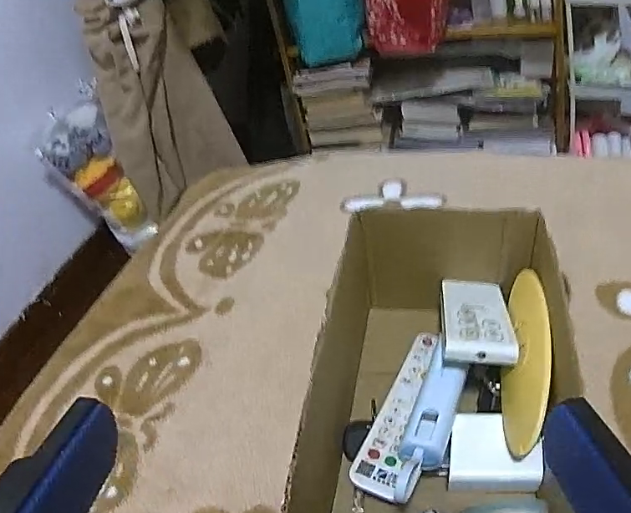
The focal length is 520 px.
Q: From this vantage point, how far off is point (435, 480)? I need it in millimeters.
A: ~316 mm
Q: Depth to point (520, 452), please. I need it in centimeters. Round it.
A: ~28 cm
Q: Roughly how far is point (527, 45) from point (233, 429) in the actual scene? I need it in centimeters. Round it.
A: ~114 cm
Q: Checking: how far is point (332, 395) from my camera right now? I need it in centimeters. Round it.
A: ~32 cm
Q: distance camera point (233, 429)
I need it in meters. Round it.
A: ~0.39 m
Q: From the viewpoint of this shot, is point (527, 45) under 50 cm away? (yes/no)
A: no
